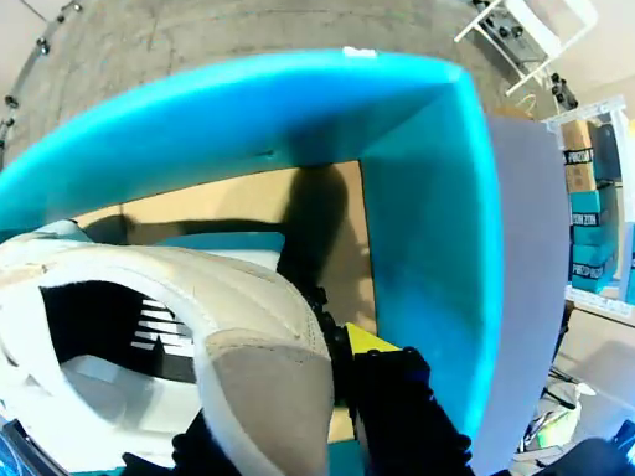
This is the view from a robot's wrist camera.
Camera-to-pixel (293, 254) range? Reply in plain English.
20.1 cm, roughly.

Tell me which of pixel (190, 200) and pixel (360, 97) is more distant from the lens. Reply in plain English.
Pixel (190, 200) is the more distant one.

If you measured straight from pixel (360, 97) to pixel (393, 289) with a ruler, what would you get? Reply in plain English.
Roughly 12.5 cm in a straight line.

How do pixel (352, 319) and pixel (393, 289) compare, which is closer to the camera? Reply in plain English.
pixel (393, 289)

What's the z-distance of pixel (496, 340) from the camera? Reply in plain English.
Close to 7.7 cm.

